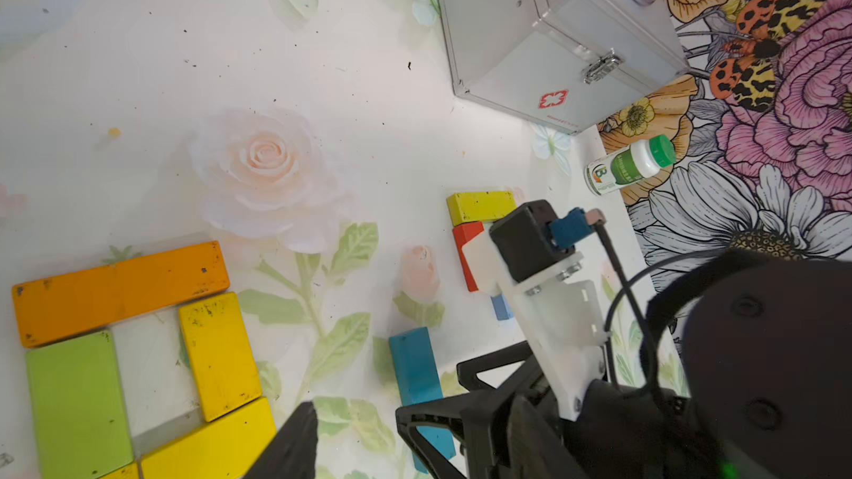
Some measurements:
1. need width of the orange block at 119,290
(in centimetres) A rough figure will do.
I'd put it at 3 cm.
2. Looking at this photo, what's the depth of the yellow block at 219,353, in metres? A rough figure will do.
Somewhere near 0.20 m.
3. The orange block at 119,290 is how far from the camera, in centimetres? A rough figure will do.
That's 18 cm.
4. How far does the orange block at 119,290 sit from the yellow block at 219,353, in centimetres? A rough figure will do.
roughly 6 cm
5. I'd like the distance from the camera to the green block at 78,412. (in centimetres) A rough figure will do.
It's about 16 cm away.
